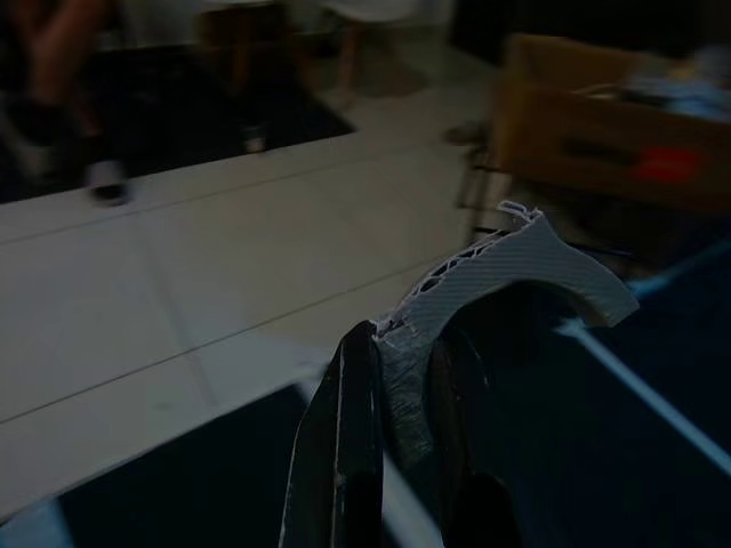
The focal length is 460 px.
Q1. Depth to point (404, 440), please. Measure in centimetres. Roughly is fine. Leave out the unit.
A1. 9

Q2. I'd like to know the distance between point (612, 130) and point (358, 377). Measure in centimetres. Roughly is fine. Leave out the unit.
A2. 89

Q3. distance from camera to point (673, 104) (centimetres)? Roughly is fine. Leave out the unit.
A3. 81

Q4. Which sits further from the lens, point (612, 130) or point (653, 386)?
A4. point (653, 386)

Q5. Can you tell how far point (32, 448) is from the camera (centimetres)? Roughly is fine. Leave out the unit.
A5. 83

Q6. Would point (235, 393) be farther from the viewpoint than point (358, 377)? Answer yes or no.
A6. yes

Q7. What is the distance between point (32, 448) and point (404, 440), measured point to point (centimetres)? Roughly is fine. Leave out the unit.
A7. 100

